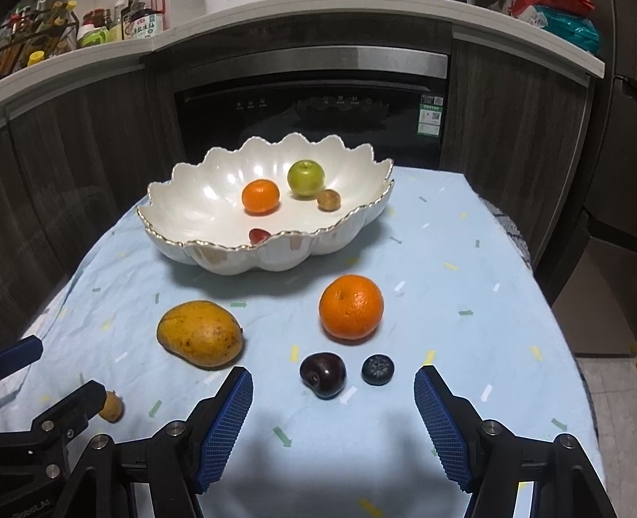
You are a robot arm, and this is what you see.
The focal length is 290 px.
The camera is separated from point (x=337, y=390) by 0.161 m.
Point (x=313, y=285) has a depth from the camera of 0.250 m.
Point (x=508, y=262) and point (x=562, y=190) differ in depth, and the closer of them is point (x=508, y=262).
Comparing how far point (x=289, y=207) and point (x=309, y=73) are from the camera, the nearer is point (x=289, y=207).
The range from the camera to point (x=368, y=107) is 0.497 m.
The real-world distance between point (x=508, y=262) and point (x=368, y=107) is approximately 0.396 m.
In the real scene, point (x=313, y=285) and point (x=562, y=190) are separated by 0.628 m, point to point.
